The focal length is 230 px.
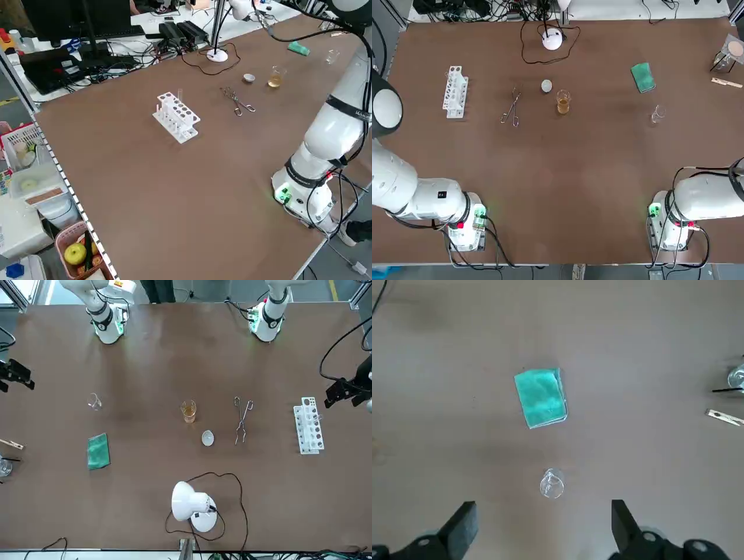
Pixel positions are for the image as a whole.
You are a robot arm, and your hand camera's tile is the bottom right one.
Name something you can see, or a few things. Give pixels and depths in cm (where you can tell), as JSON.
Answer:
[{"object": "glass", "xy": [551, 483]}, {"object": "table", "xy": [652, 331], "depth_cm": 58.5}]

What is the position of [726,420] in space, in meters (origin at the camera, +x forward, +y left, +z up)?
(0.602, -0.449, -0.002)

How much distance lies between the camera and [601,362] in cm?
59.9

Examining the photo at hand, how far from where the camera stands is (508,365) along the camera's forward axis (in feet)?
1.998

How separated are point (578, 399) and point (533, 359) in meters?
0.157

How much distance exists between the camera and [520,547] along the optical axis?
2.211ft

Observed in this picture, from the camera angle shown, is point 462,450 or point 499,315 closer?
point 499,315

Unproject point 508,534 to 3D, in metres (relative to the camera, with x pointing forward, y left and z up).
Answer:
(0.670, 0.146, -0.337)

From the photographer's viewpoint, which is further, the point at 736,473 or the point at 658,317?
the point at 736,473

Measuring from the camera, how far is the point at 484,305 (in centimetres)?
59.2

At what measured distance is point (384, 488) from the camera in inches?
26.25

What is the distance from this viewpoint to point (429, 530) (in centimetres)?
67.8

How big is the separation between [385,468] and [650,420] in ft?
2.498

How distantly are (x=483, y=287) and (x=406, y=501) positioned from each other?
2.097ft

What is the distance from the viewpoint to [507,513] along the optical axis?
662 mm

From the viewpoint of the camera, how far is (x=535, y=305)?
58.7 centimetres

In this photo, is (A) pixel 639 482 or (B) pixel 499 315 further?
(A) pixel 639 482

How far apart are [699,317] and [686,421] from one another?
0.264 metres
